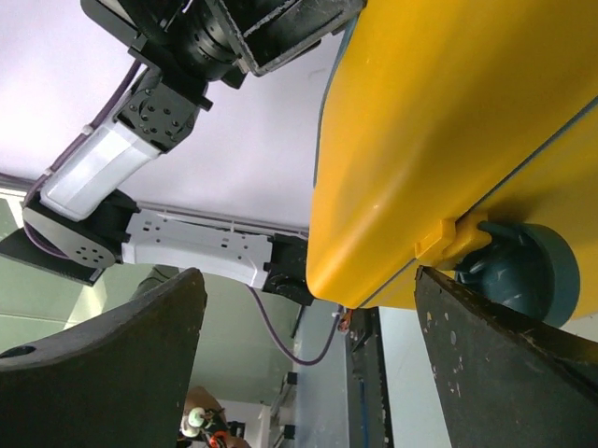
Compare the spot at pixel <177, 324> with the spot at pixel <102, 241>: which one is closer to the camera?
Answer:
Closer: the spot at pixel <177, 324>
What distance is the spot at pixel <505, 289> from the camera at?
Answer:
Its depth is about 12.1 cm.
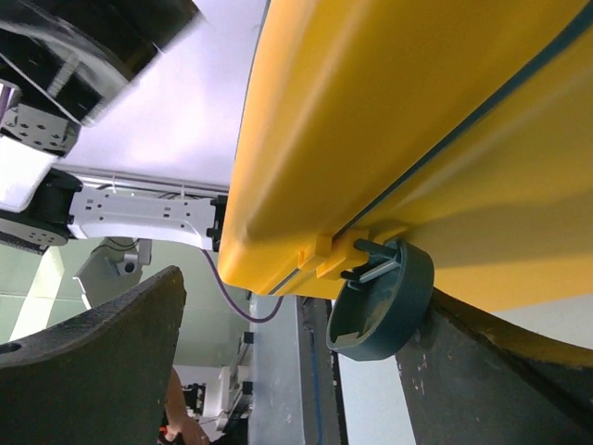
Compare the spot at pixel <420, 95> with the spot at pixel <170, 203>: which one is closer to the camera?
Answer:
Closer: the spot at pixel <420, 95>
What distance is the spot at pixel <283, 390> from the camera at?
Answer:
Its depth is about 65.7 cm.
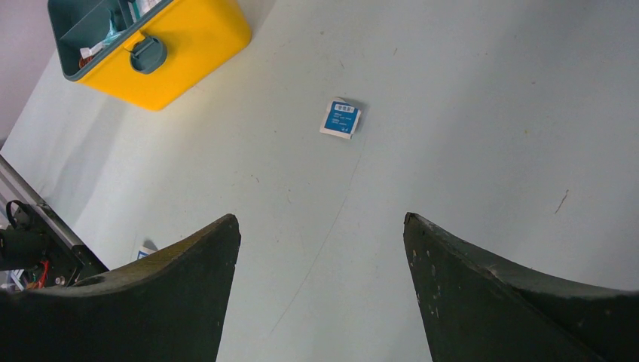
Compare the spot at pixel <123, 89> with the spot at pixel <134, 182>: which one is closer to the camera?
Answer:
Closer: the spot at pixel <123, 89>
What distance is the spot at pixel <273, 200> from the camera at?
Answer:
Its depth is about 41.5 cm.
